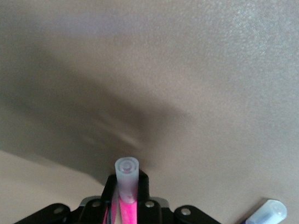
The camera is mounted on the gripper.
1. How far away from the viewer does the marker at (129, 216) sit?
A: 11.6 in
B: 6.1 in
B
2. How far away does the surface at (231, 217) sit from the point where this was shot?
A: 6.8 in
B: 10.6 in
A
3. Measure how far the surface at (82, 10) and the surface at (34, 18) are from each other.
0.8 in.
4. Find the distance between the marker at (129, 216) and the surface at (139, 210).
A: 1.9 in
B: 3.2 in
A
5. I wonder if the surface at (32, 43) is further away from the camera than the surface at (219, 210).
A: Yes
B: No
B
